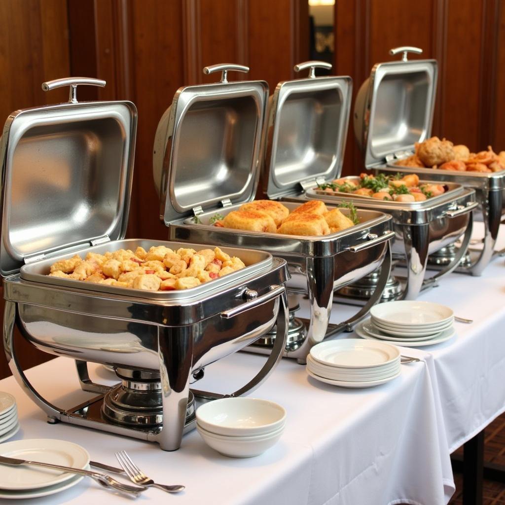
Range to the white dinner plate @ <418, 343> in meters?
2.64
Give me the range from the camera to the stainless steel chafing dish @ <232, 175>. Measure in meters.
3.09
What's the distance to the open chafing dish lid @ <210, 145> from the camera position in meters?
3.00
